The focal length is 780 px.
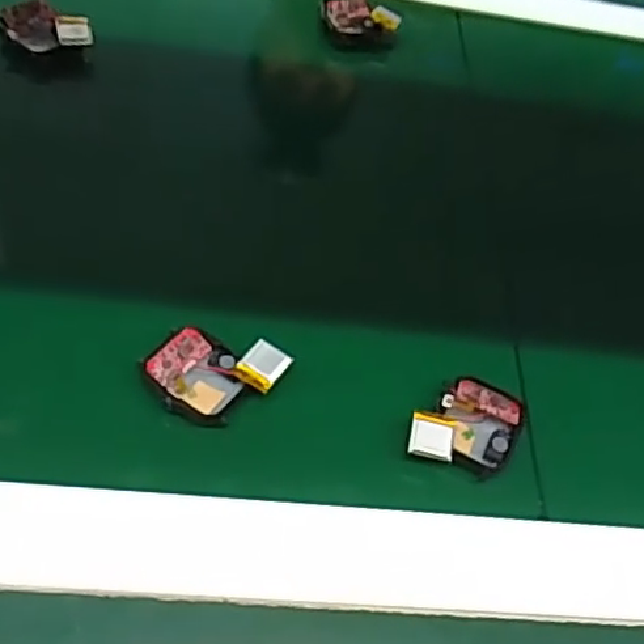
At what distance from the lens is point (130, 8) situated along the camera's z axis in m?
0.838

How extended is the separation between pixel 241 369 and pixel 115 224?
2.043 feet

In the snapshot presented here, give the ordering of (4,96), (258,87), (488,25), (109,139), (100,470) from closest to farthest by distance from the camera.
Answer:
1. (100,470)
2. (488,25)
3. (4,96)
4. (109,139)
5. (258,87)

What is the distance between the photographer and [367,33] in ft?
1.745

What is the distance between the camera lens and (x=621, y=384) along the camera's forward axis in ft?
1.306

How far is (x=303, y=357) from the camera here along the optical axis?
353 mm

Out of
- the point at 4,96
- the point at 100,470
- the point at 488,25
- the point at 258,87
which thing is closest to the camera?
the point at 100,470

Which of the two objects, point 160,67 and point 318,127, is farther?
point 318,127

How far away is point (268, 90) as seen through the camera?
1.163 m

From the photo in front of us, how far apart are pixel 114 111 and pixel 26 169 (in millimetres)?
119

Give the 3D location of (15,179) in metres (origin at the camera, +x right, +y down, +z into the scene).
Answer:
(-0.319, -0.148, 0.818)

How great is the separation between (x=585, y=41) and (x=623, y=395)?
0.987 feet

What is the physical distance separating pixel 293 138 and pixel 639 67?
2.298 ft

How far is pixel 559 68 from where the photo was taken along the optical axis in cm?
58.1

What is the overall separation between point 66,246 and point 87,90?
0.570 ft

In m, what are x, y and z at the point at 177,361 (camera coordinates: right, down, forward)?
(-0.064, 0.018, 0.349)

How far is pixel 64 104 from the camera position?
0.831 meters

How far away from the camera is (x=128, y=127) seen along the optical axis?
88.9 cm

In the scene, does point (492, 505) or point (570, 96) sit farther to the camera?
point (570, 96)

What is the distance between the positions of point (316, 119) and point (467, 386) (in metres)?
0.893

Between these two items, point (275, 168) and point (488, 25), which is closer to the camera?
point (488, 25)

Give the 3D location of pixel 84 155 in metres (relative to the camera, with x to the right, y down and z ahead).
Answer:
(-0.262, -0.184, 0.865)

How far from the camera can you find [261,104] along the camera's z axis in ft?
3.831
